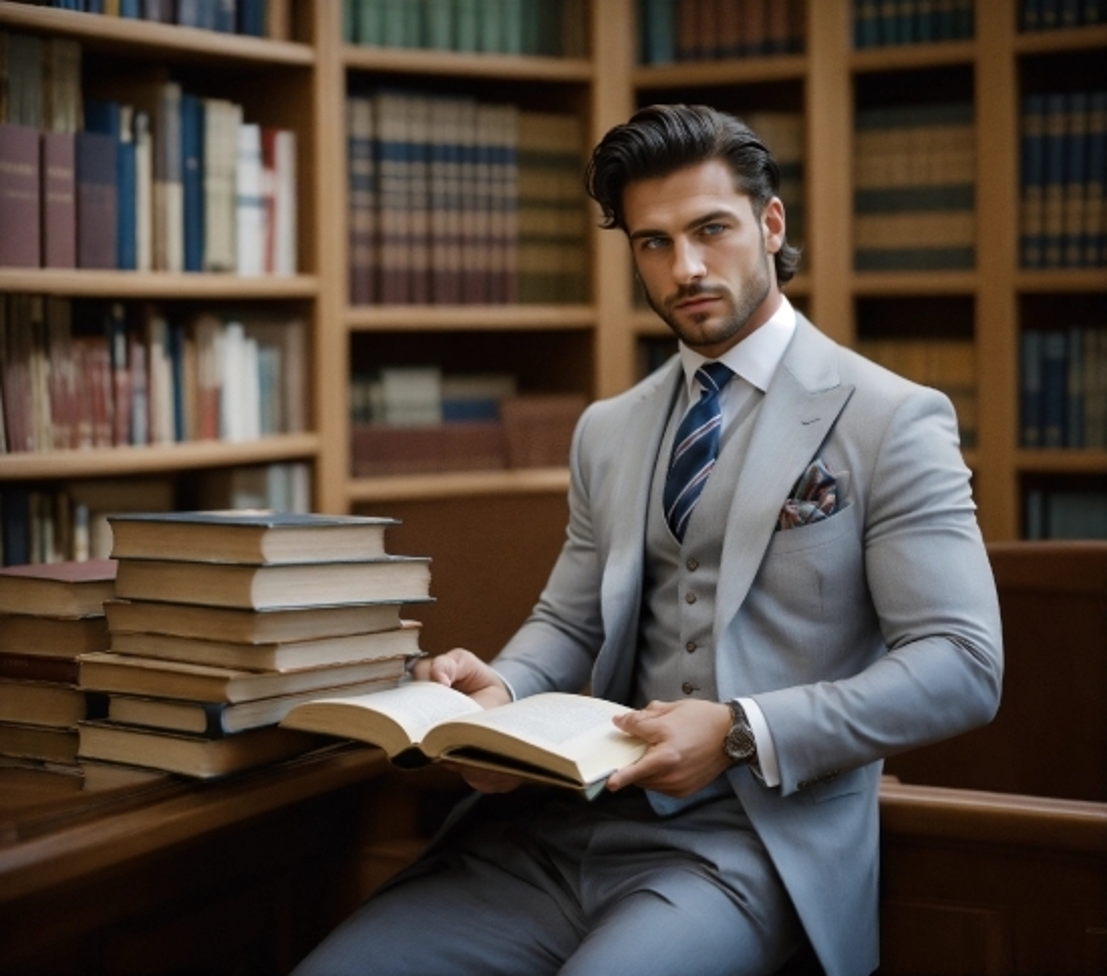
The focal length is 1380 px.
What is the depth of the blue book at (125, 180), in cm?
249.8
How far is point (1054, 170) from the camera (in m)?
2.953
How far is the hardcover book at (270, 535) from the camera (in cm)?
148.7
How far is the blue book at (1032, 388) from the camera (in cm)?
301.4
